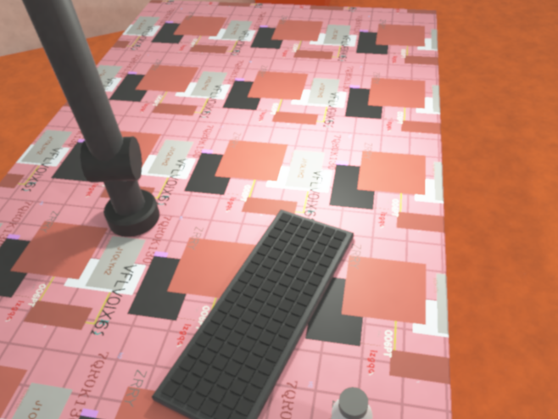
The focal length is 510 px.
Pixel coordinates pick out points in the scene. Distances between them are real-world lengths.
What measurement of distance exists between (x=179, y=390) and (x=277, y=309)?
0.549 ft

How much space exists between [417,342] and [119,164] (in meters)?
0.48

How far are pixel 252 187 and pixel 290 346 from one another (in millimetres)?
330

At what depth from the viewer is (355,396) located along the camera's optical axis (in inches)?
20.26

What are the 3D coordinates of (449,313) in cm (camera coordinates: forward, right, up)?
(141.0, 47.4, -29.0)

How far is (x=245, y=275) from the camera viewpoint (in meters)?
0.75

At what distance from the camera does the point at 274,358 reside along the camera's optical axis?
65.1 centimetres

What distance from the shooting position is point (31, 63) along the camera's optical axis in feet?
8.29

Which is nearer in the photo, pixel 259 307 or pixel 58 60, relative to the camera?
pixel 58 60

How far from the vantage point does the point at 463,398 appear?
123.8 cm

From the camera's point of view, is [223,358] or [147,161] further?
[147,161]

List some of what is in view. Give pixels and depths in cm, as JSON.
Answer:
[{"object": "keyboard", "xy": [254, 326], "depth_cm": 68.5}]

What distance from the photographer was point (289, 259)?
765 mm

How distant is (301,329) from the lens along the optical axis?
0.68 meters

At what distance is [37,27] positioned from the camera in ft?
1.93

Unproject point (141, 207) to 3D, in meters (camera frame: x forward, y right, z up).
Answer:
(0.829, -0.223, 0.003)

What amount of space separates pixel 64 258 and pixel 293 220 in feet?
1.21
